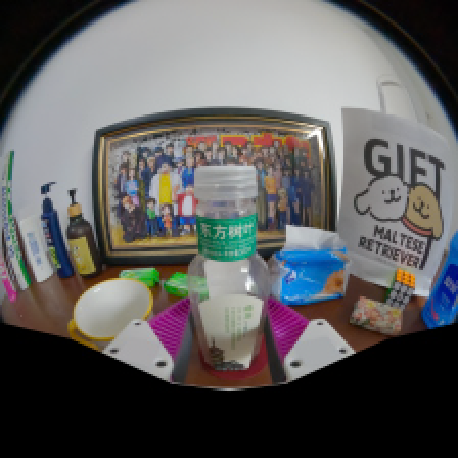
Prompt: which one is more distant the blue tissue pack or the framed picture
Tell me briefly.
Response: The framed picture lies farther out.

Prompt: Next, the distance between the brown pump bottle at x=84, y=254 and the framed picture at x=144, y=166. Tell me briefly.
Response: About 23.8 centimeters, straight-line.

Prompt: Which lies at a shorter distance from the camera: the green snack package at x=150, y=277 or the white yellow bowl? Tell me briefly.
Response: The white yellow bowl.

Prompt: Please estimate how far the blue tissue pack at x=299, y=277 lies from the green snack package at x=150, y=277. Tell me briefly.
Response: That's roughly 26.2 centimeters.

